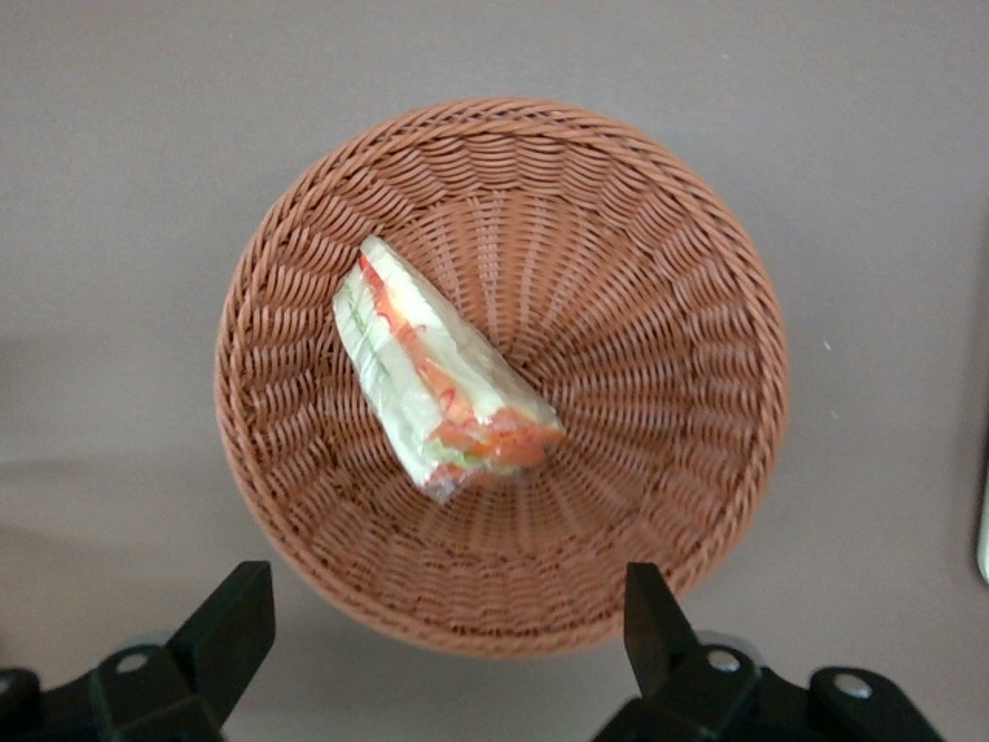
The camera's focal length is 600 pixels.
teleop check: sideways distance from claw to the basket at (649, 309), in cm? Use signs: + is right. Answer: 9.7
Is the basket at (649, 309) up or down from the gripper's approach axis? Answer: up
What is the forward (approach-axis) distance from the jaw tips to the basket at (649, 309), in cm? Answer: 18.0
